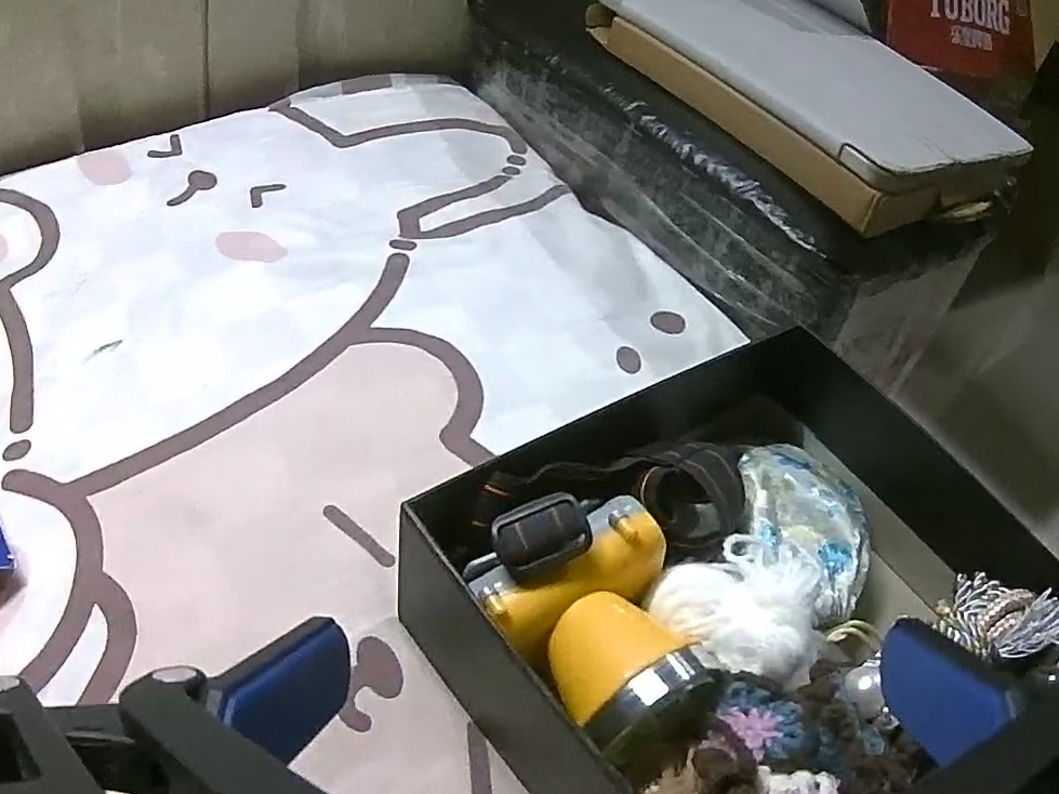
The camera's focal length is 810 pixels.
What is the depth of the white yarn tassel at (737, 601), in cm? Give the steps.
Physical size ≈ 5.2 cm
Opposite edges: (659, 580), (811, 621)
Size in pixels = √((811 - 659)² + (621 - 580)²) = 157 px
Distance = focal length × physical size / size in pixels = 810 × 5.2 / 157 = 26.8 cm
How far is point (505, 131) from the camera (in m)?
0.525
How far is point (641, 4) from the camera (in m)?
0.445
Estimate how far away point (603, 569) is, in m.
0.255
